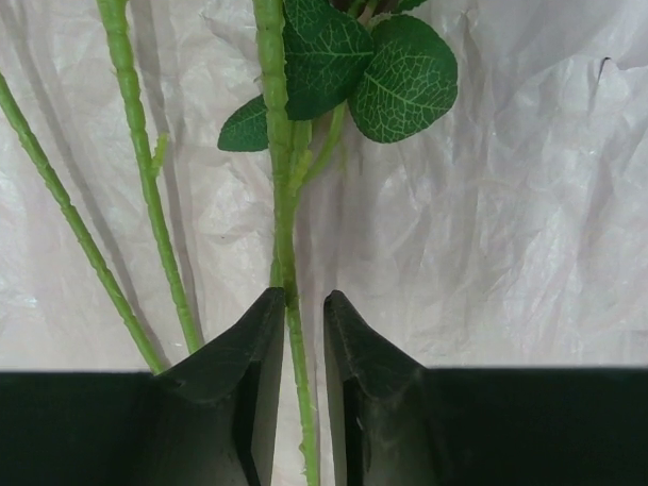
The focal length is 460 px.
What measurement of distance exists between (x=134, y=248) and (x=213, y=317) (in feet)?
0.131

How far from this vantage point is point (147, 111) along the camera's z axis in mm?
152

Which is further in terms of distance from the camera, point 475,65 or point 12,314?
point 12,314

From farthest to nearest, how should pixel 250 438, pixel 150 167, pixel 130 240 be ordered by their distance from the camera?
pixel 130 240, pixel 150 167, pixel 250 438

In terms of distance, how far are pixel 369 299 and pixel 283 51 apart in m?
0.089

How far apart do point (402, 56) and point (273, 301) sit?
72 millimetres

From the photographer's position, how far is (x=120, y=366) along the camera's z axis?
0.198 metres

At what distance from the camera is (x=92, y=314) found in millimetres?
189

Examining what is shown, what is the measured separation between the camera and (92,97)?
15.4 centimetres

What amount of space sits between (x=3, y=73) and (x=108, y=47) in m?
0.041

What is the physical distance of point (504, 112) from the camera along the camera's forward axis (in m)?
0.132

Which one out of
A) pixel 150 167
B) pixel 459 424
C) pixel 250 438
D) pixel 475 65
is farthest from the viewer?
pixel 150 167

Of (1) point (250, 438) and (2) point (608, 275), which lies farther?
(2) point (608, 275)

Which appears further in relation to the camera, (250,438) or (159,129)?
(159,129)

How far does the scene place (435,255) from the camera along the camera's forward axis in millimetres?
154

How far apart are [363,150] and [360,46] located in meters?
0.035

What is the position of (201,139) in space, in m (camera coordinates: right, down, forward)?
(-0.041, -0.035, 0.153)

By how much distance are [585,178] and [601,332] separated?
0.170ft

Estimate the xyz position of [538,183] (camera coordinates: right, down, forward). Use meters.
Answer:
(0.064, -0.018, 0.137)

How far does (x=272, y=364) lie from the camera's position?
4.43 inches

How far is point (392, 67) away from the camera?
116 millimetres

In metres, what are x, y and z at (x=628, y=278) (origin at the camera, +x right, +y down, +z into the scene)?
(0.092, 0.011, 0.141)

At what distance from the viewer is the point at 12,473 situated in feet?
0.096
